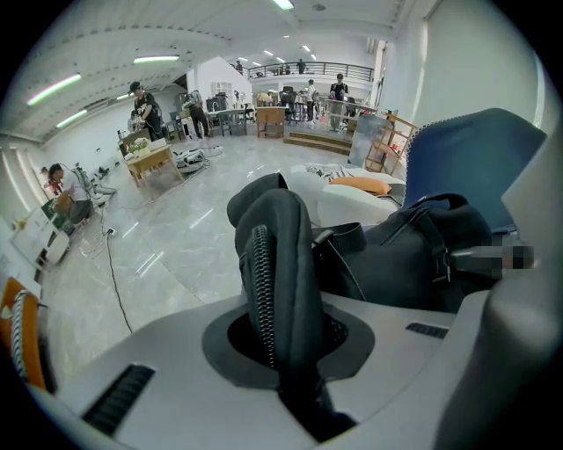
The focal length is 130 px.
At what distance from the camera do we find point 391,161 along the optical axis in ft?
4.293

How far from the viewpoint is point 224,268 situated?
64.5cm

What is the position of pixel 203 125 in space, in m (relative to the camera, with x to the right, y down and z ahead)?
(-2.298, -2.910, 3.035)

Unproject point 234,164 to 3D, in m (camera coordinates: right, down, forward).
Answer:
(-0.642, -0.803, 1.654)

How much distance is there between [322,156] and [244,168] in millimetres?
1319

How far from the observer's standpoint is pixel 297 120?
423.7 cm

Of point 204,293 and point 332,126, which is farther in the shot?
point 332,126

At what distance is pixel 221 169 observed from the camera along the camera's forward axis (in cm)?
155.3

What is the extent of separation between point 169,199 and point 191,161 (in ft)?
1.940

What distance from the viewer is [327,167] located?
3.496 ft

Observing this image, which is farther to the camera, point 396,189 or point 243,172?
point 243,172

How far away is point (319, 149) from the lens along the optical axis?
91.83 inches

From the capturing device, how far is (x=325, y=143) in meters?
2.378

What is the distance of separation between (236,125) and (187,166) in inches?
116.23

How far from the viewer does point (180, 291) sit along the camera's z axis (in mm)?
534

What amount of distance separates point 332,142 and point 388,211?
2629 mm

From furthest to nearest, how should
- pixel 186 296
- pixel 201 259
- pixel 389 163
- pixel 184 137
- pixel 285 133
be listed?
pixel 184 137 > pixel 285 133 > pixel 389 163 > pixel 201 259 > pixel 186 296

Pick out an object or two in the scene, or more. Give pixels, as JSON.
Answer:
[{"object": "bag", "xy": [398, 257]}]
